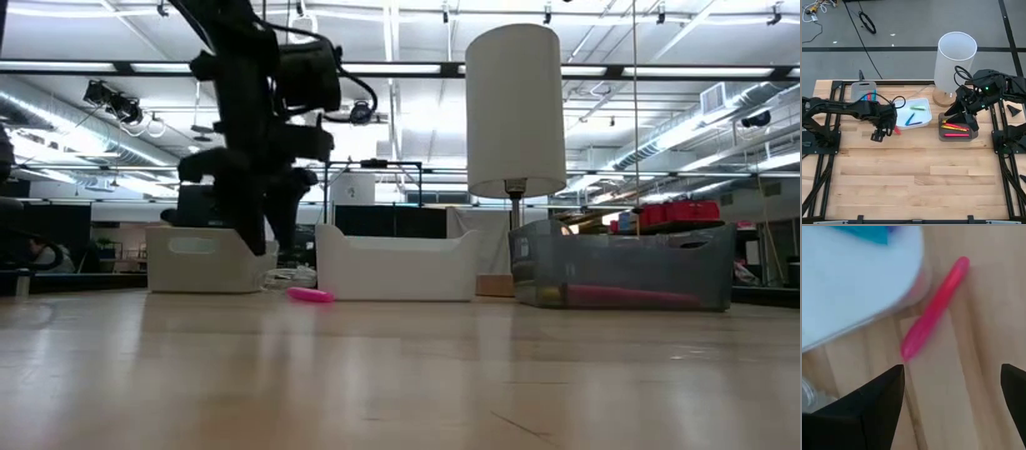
how far to strafe and how far to raise or lower to aim at the pink marker @ (935, 307)
[mm] -> 10 left, 26 up
Looking down the gripper's axis, how far ahead of the tips is the pink marker @ (935, 307)? [mm] Digits only. -> 57
Is the white tray @ (829, 300) within 42 mm of the gripper's line of approach? Answer yes or no. -> No
The white tray @ (829, 300) — depth? [mm] Digits only. -> 165
